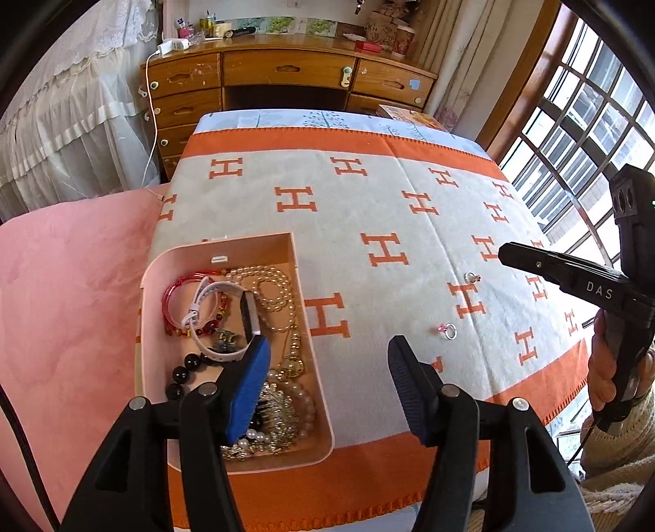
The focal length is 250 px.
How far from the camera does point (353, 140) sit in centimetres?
37.9

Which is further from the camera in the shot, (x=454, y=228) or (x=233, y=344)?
(x=454, y=228)

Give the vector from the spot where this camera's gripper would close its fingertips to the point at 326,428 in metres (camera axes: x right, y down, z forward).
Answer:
(0.000, 0.067, 0.019)

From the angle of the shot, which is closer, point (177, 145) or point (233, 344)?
point (233, 344)

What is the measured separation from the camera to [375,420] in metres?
0.188

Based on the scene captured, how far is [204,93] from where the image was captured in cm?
68.9

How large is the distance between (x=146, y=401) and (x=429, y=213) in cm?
35.4

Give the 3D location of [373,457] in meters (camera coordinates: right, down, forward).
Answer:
(0.040, 0.152, 0.171)

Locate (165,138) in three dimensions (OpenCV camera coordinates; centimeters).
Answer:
(-70.9, -61.4, 82.1)

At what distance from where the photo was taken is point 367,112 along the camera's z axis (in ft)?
2.856

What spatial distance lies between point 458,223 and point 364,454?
1.036 ft

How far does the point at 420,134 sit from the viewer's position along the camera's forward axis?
45.3 centimetres

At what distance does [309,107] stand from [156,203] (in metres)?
0.763

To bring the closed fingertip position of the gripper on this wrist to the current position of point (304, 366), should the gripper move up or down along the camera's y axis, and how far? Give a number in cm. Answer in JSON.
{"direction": "down", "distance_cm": 3.8}

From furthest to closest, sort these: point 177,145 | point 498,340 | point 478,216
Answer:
point 177,145 → point 478,216 → point 498,340

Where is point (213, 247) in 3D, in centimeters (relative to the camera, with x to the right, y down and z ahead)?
(-9.4, -2.5, 19.6)

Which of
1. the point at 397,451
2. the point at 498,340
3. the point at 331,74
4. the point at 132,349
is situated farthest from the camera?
the point at 331,74

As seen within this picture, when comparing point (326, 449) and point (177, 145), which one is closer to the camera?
point (326, 449)

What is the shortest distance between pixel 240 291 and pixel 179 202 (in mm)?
161

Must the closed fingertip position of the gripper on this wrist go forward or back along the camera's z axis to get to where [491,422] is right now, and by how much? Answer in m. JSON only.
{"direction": "back", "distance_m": 0.071}

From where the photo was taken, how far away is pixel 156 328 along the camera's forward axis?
17.4 cm

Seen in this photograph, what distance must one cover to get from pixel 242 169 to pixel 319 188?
0.356 ft

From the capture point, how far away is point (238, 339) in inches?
7.64

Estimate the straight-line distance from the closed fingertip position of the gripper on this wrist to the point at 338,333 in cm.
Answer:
9.3

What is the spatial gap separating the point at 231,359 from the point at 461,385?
8.54 inches

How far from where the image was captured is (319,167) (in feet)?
1.074

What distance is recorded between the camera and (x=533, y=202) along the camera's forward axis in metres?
0.673
